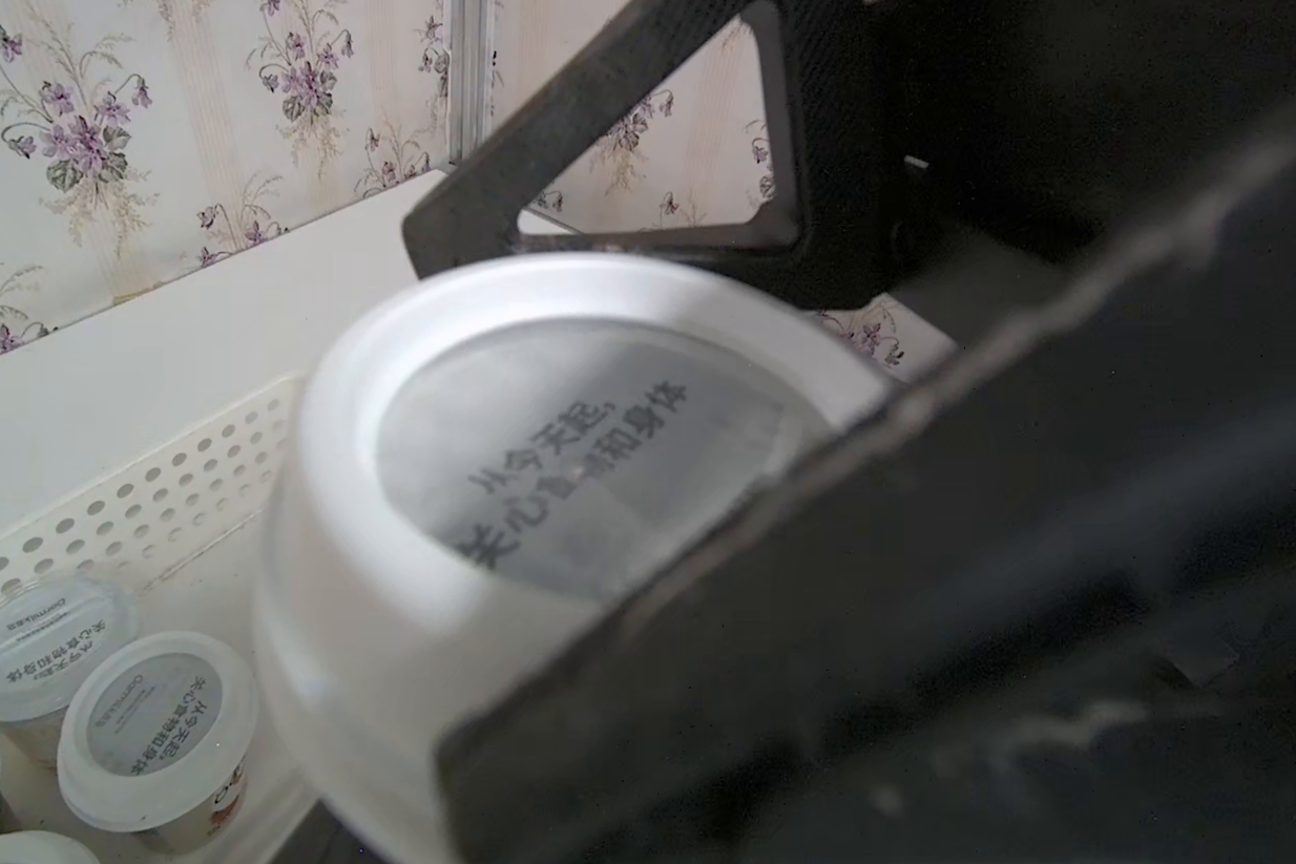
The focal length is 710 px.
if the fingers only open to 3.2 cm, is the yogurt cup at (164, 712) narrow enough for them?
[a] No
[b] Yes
a

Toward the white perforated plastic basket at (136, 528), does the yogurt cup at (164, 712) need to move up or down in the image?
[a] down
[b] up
b

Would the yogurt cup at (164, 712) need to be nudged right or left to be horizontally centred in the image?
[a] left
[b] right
b

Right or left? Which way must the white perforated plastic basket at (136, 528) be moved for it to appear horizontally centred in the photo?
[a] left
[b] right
b

